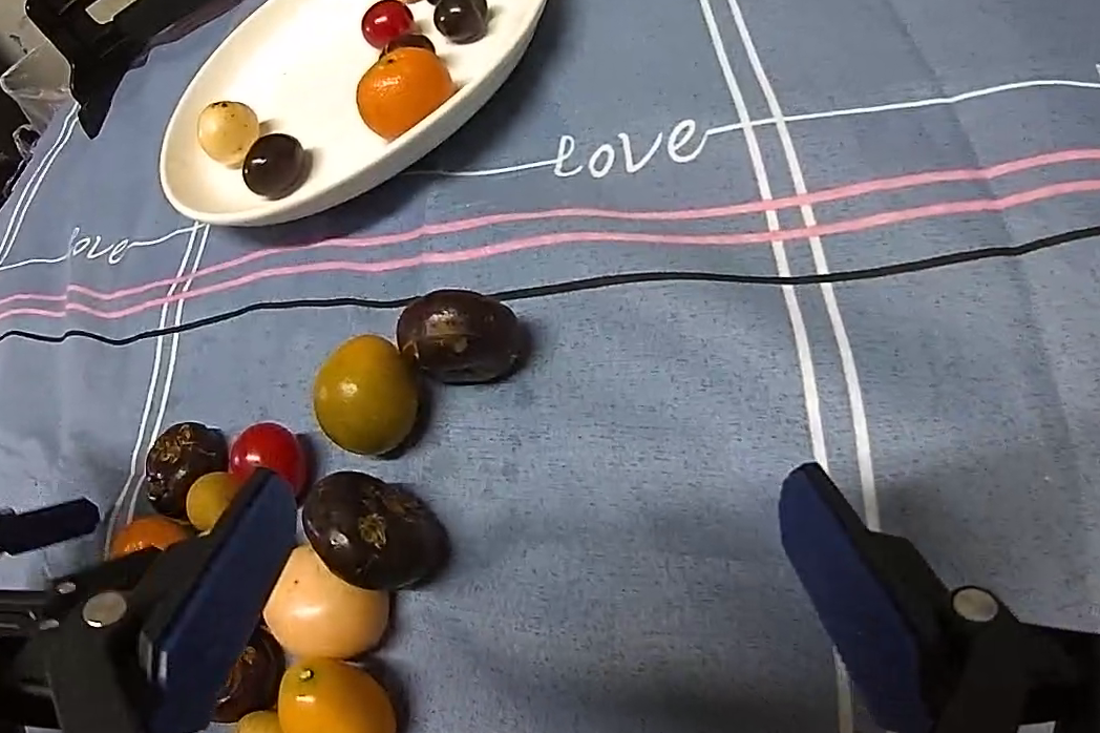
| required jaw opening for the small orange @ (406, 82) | 45 millimeters |
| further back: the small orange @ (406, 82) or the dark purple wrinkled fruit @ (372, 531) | The small orange |
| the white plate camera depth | 396 millimeters |
